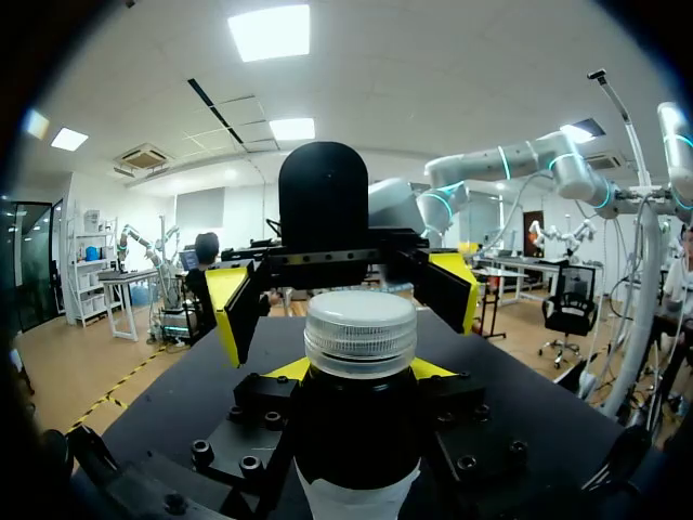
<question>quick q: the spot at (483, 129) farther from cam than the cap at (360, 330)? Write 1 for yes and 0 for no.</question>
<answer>1</answer>
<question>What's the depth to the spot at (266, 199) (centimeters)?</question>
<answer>Close to 471.1 centimeters.</answer>
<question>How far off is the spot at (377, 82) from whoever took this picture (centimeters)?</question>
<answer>169.9 centimeters from the camera.</answer>
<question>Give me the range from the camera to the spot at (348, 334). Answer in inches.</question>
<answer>Approximately 3.0 inches.</answer>
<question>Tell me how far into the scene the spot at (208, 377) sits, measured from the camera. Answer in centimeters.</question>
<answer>Its depth is about 31.2 centimeters.</answer>
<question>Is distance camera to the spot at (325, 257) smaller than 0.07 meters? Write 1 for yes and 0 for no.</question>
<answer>0</answer>
